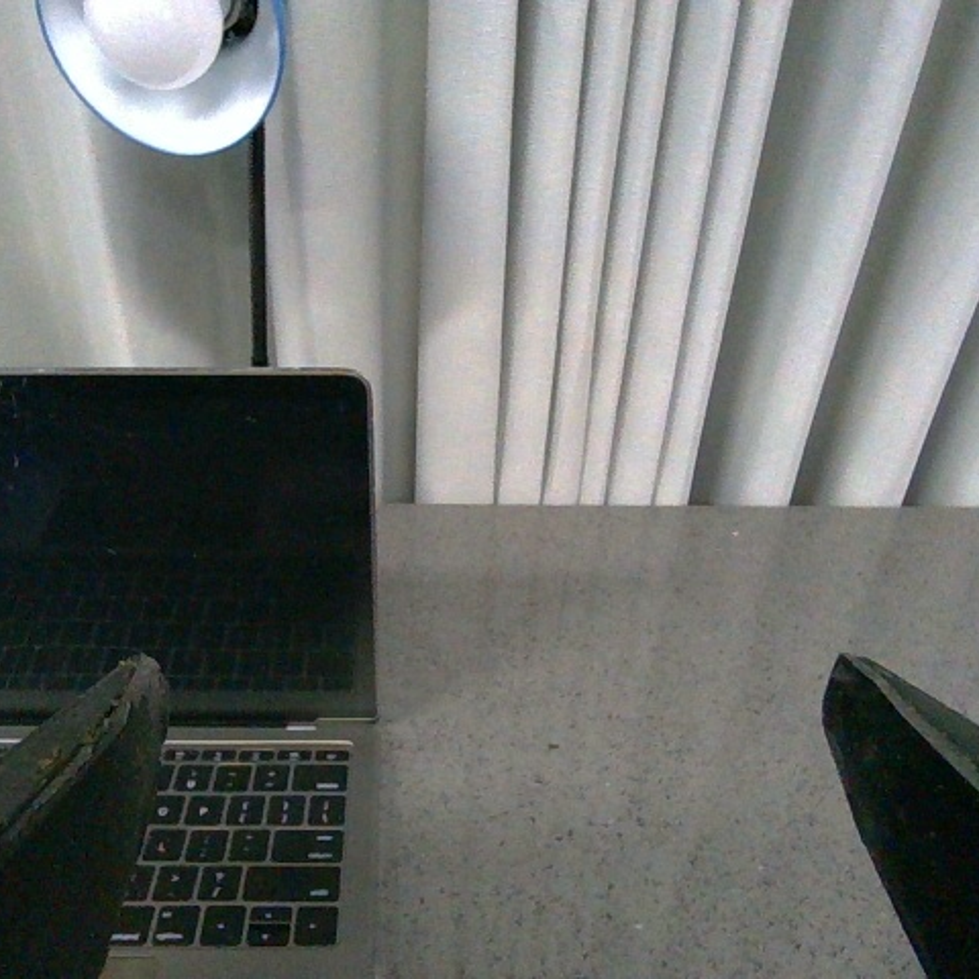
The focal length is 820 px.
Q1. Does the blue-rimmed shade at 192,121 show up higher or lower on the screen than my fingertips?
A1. higher

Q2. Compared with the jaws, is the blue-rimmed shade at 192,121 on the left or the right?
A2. left

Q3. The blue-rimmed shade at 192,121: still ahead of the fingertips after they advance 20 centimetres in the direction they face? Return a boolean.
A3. true

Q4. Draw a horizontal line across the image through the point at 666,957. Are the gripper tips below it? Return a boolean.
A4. false

